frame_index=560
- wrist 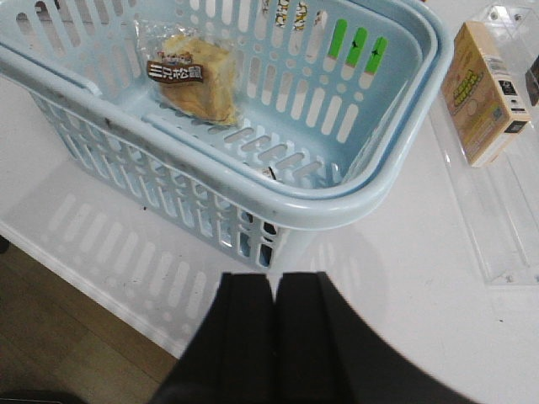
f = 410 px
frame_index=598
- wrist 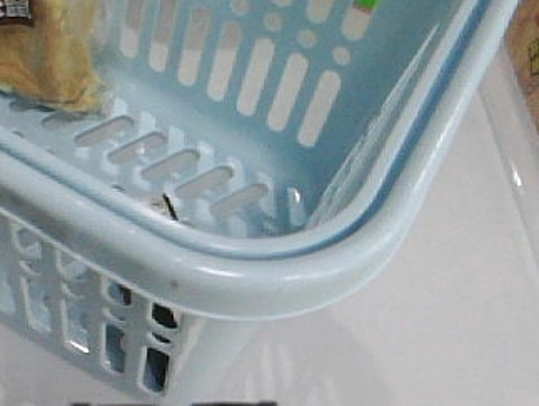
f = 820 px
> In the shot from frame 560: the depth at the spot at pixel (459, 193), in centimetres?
46.9
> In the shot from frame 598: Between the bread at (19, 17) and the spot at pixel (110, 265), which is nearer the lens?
spot at pixel (110, 265)
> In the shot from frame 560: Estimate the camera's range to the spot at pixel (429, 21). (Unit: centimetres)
32.1
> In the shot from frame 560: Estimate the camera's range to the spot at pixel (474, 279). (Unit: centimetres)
41.3
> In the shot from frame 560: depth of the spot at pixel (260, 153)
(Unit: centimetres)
45.9
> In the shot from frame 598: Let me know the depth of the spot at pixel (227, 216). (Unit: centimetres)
44.8
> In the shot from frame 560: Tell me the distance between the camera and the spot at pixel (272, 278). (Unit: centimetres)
38.3
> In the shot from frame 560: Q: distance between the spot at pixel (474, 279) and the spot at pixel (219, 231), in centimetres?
25.8
